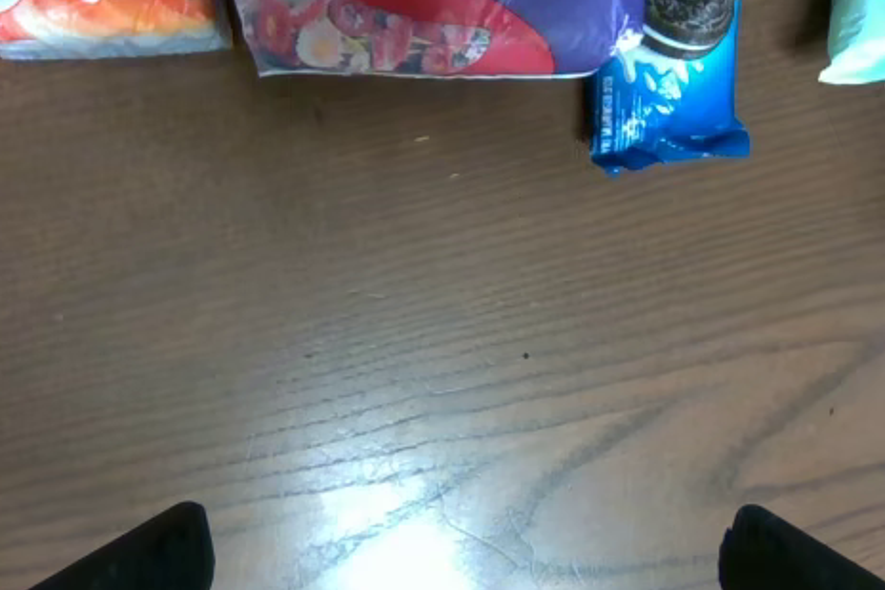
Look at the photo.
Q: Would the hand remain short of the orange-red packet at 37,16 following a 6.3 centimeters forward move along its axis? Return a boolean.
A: True
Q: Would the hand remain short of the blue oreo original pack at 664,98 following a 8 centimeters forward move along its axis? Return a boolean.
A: True
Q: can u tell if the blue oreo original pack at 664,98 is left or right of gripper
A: right
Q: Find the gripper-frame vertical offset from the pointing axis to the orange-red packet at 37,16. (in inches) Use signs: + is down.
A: -2.9
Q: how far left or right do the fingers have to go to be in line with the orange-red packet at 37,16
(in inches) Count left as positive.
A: +4.9
